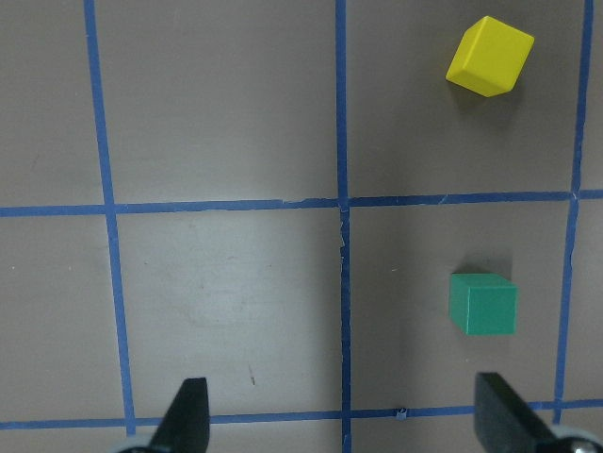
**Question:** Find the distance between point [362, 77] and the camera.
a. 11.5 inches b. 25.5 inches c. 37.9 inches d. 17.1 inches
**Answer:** d. 17.1 inches

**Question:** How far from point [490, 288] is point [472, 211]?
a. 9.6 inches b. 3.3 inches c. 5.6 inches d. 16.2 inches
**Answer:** b. 3.3 inches

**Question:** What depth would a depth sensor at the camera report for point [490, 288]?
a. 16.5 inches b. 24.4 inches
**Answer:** a. 16.5 inches

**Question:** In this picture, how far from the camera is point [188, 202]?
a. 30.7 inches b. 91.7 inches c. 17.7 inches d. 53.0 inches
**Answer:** c. 17.7 inches

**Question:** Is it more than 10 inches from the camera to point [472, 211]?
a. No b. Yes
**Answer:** b. Yes

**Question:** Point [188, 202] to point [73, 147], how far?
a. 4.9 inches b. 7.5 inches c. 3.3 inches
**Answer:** a. 4.9 inches

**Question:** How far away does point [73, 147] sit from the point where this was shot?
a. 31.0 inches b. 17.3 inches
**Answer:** b. 17.3 inches

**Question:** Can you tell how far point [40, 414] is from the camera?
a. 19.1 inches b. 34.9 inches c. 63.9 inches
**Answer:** a. 19.1 inches

